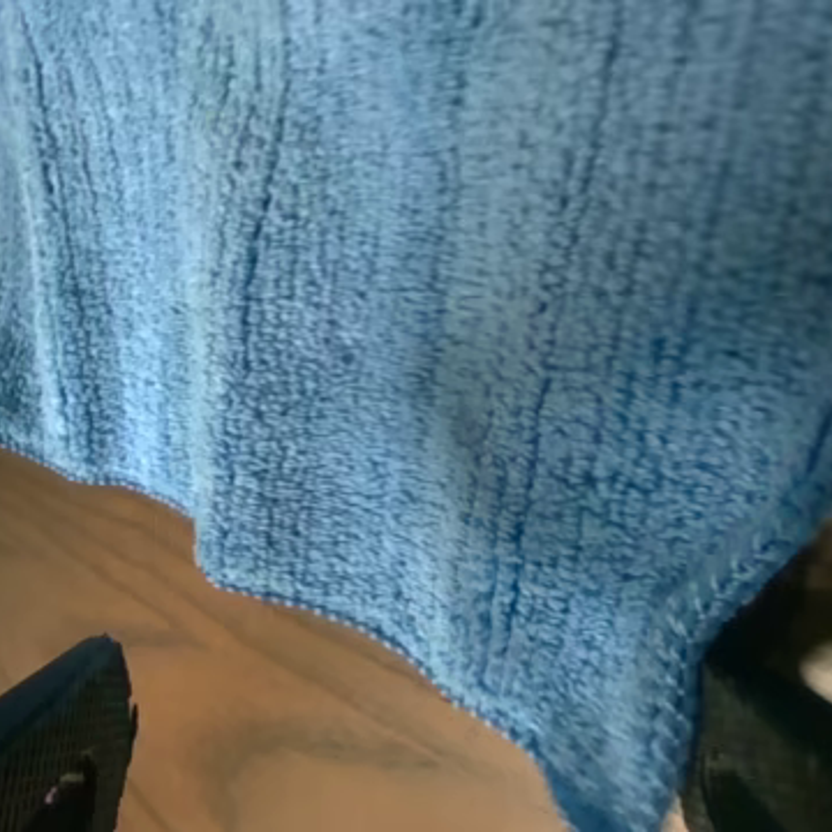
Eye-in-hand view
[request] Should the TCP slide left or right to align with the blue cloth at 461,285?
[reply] Right, as far as I can tell.
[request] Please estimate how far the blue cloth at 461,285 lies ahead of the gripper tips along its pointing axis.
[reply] 0.030 m or so.
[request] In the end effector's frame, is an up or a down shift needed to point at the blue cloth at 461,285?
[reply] It's up.
